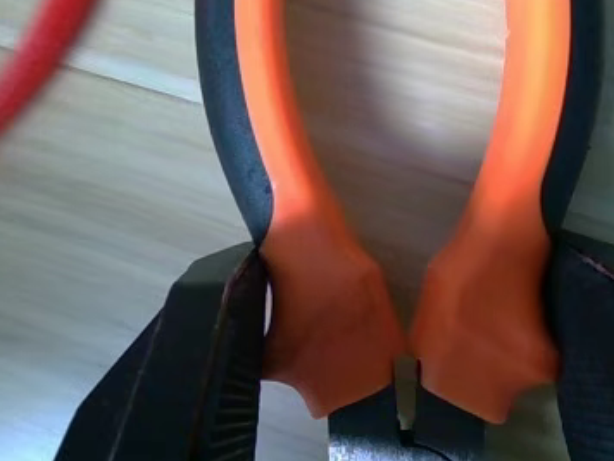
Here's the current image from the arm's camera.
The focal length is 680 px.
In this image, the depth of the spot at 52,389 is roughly 4.7in.
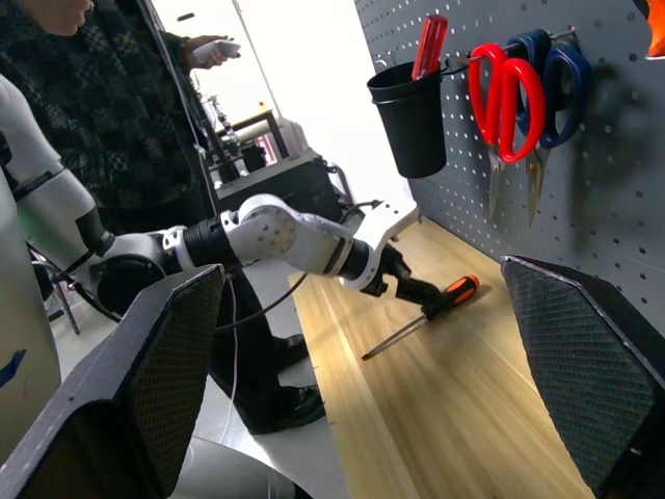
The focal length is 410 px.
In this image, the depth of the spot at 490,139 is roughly 13.5in.
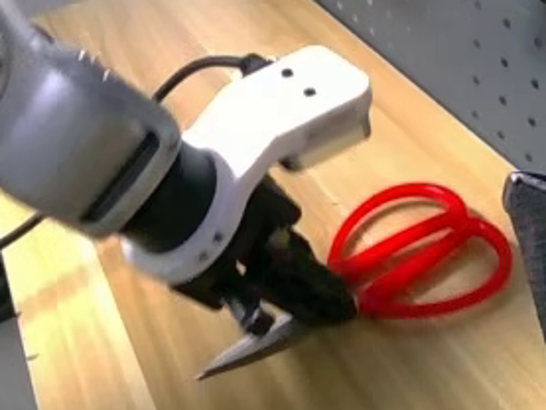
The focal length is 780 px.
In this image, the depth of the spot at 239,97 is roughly 13.8in.
